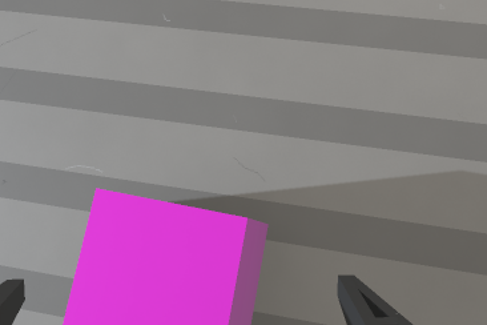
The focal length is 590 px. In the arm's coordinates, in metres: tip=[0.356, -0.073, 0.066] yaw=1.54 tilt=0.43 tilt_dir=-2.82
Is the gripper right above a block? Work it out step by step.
Block: at (159, 301)
Going straight down, the gripper lands at: (204, 279)
Gap right in the picture ≈ -0.015 m
Gap up in the picture ≈ -0.006 m
Picture right, in the arm's axes = (cos(yaw), sin(yaw)) = (cos(1.54), sin(1.54)) = (0.031, 1.000)
Picture up, in the arm's axes = (-sin(yaw), cos(yaw)) = (-1.000, 0.031)
Move = gap right × picture right + gap up × picture up = -0.015 × (0.031, 1.000) + (-0.006) × (-1.000, 0.031) = (0.006, -0.015) m
Target = tip + move = (0.356, -0.073) + (0.006, -0.015) = (0.362, -0.088) m
Distance to move = √(0.006² + (-0.015)²) = 0.016 m
Lined up (within 0.02 m)? 0.016 < 0.02, so yes
